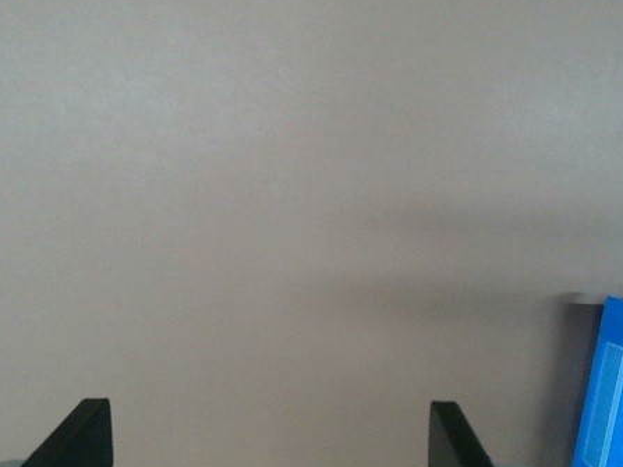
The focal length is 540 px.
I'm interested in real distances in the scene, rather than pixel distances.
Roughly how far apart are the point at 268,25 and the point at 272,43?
20 millimetres

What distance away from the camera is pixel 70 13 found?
58.4cm

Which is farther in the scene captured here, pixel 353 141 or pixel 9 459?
pixel 9 459

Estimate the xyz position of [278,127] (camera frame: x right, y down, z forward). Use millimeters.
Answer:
(-38, -119, 605)

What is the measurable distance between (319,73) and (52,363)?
18.34 inches

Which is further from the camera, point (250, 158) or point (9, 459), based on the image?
point (9, 459)

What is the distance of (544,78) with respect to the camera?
0.595 meters

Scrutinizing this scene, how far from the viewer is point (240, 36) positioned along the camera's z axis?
0.589m

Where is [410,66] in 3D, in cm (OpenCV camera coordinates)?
(10.9, -18.4, 59.4)

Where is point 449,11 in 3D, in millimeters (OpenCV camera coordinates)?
(150, -241, 586)

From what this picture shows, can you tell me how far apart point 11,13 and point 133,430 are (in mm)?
500

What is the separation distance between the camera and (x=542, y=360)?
640 mm

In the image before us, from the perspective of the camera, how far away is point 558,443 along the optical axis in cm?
65.5

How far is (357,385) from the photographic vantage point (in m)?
0.646

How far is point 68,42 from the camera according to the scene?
1.933 ft

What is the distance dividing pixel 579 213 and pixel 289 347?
0.367m

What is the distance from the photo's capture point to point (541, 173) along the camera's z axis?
0.609m

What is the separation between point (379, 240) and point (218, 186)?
0.638ft

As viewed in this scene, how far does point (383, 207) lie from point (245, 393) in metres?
0.277

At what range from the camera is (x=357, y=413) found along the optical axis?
651mm
